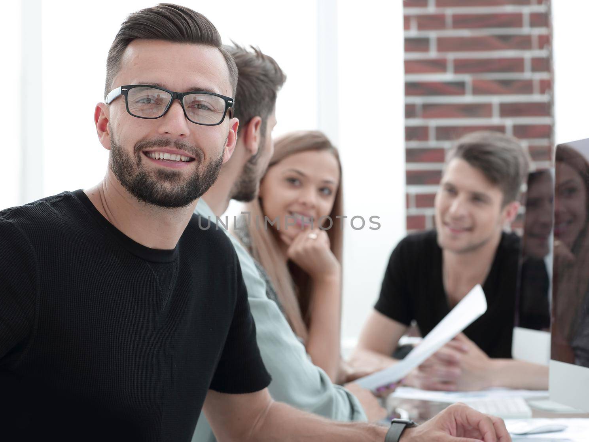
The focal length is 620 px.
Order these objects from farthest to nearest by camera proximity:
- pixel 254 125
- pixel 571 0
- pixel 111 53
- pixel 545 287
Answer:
pixel 571 0
pixel 545 287
pixel 254 125
pixel 111 53

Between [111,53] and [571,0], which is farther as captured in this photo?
[571,0]

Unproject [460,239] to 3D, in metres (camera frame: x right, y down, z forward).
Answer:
(0.58, 0.07, 2.19)

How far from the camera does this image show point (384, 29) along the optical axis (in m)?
2.83

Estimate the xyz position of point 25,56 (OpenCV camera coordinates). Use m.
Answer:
(-1.18, -0.72, 2.70)

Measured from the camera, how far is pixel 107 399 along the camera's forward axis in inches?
33.0

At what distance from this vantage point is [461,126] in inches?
109

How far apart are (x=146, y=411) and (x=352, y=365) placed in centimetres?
127

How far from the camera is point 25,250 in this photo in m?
0.78

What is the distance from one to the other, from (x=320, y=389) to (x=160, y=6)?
821mm

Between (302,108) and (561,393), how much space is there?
2001 millimetres

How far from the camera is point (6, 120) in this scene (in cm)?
266

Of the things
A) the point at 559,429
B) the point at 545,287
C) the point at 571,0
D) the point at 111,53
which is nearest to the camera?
the point at 111,53

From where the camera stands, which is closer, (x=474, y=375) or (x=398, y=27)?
(x=474, y=375)

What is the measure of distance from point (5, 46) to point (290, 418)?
2279 mm

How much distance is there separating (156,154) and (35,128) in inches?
81.7

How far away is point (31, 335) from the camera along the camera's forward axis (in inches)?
30.7

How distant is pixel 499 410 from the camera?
55.8 inches

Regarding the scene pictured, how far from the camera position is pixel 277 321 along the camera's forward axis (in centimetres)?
129

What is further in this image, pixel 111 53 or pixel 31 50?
pixel 31 50

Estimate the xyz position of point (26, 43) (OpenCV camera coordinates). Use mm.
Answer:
(-1169, -773, 2697)

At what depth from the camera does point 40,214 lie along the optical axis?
0.84 m

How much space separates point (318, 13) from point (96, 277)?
234 cm
